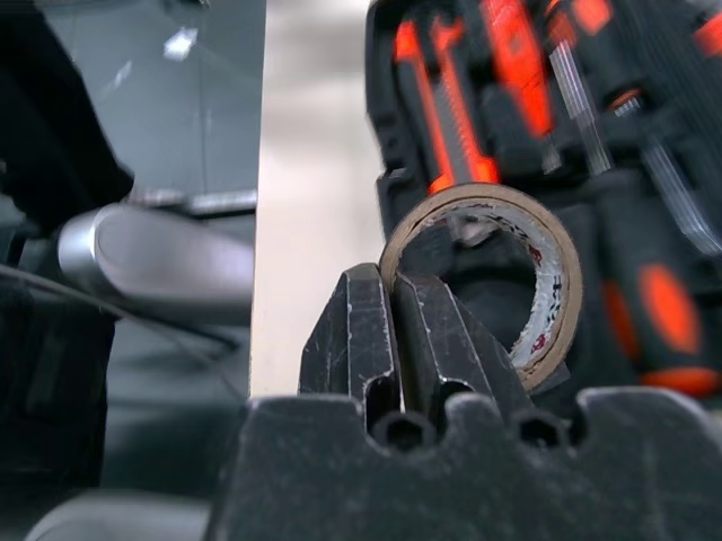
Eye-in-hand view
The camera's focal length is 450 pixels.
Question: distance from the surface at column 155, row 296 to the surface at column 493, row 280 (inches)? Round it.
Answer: 12 inches.

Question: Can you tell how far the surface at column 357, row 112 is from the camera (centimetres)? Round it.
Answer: 24 centimetres.

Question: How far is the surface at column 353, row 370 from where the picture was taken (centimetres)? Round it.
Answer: 6 centimetres.

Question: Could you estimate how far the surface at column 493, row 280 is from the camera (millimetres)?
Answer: 174 millimetres.

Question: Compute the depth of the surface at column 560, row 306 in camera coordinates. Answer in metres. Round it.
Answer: 0.10 metres.

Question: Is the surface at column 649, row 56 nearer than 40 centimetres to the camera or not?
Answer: Yes.

